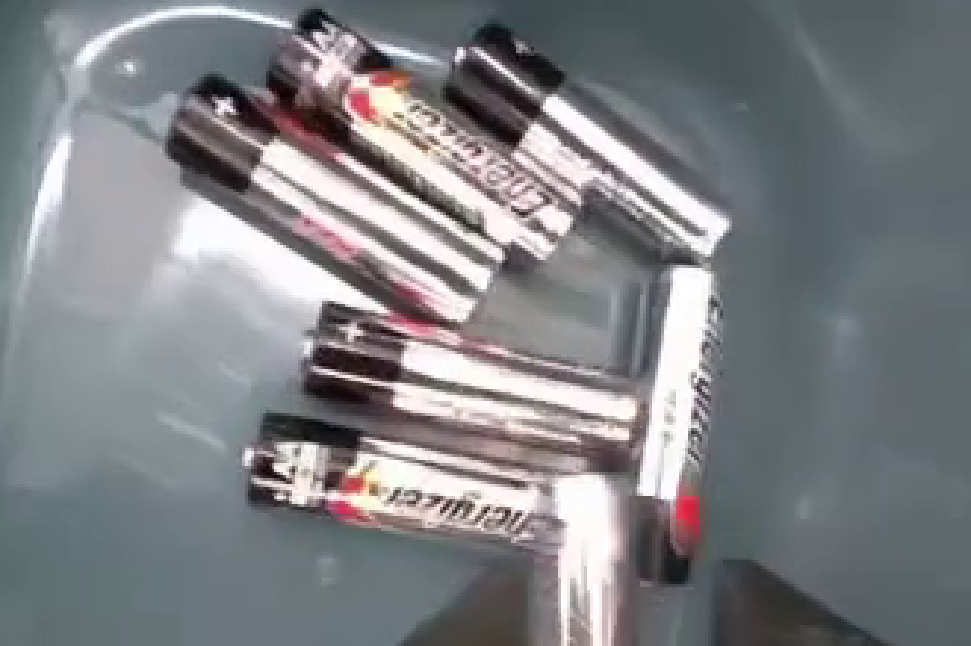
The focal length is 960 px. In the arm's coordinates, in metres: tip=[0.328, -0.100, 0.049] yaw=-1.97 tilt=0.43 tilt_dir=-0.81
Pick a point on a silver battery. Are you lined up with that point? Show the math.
Silver battery: at (582, 641)
Where the gripper would land: (545, 573)
Error right in the picture ≈ 0.005 m
Error up in the picture ≈ -0.010 m
Picture right, in the arm's axes = (cos(yaw), sin(yaw)) = (cos(-1.97), sin(-1.97)) = (-0.389, -0.921)
Picture up, in the arm's axes = (-sin(yaw), cos(yaw)) = (0.921, -0.389)
Move = error right × picture right + error up × picture up = 0.005 × (-0.389, -0.921) + (-0.010) × (0.921, -0.389) = (-0.011, -0.001) m
New position = tip + move = (0.328, -0.100) + (-0.011, -0.001) = (0.317, -0.101) m
Length of the move = √((-0.011)² + (-0.001)²) = 0.011 m
Lined up (within 0.02 m)? 0.011 < 0.02, so yes
